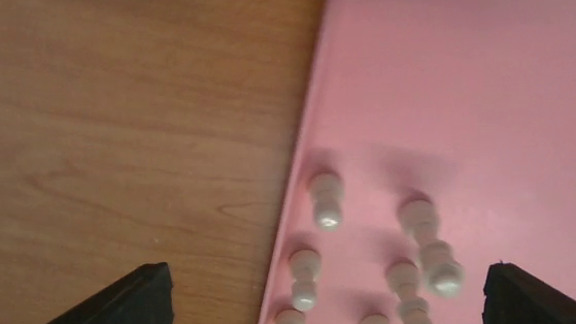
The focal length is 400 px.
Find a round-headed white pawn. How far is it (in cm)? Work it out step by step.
Pixel: (326, 187)
Endpoints: (312, 201), (341, 201)
Size in pixels = 341 - 312 = 29 px
Actual size ≈ 1.2 cm
Distance from the camera = focal length × actual size / size in pixels = 400 × 1.2 / 29 = 16.6 cm
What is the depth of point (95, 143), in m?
0.172
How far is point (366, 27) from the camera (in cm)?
15.4
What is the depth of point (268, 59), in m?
0.160
